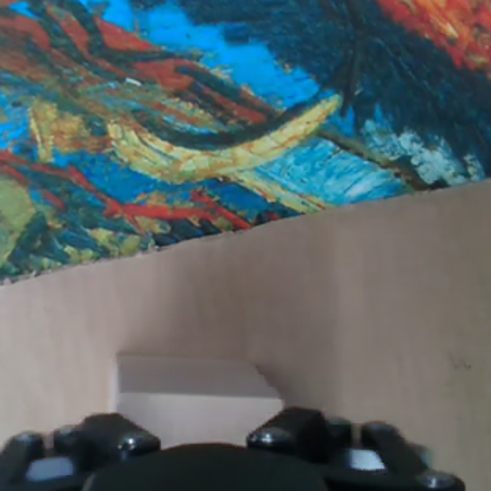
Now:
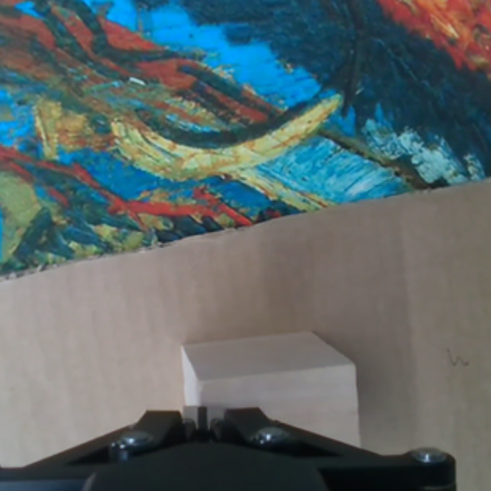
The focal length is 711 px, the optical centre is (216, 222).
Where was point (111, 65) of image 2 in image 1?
[107, 66]
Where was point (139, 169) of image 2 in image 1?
[136, 172]
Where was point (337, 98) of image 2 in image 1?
[336, 99]
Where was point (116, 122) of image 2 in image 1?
[112, 123]
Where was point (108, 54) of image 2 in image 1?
[104, 55]
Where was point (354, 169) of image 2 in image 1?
[353, 171]
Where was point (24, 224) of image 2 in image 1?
[18, 229]
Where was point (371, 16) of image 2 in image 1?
[370, 16]
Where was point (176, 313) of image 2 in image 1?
[174, 318]
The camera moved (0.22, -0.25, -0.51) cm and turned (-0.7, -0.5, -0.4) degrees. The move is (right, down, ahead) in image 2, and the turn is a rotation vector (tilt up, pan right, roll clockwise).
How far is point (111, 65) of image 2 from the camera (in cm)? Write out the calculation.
Match in image 1: (107, 66)
Lens distortion: small
Without the rotation = (107, 66) rotated by (0.7, 0.5, 0.4) degrees = (114, 56)
Disparity in y = 56 - 65 = -9 px, too small to triangulate
Depth by eye: about 30.6 cm
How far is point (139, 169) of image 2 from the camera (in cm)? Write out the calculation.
Match in image 1: (136, 172)
Lens distortion: small
Without the rotation = (136, 172) rotated by (0.7, 0.5, 0.4) degrees = (143, 163)
Disparity in y = 163 - 169 = -6 px, too small to triangulate
Depth by eye: about 31.0 cm
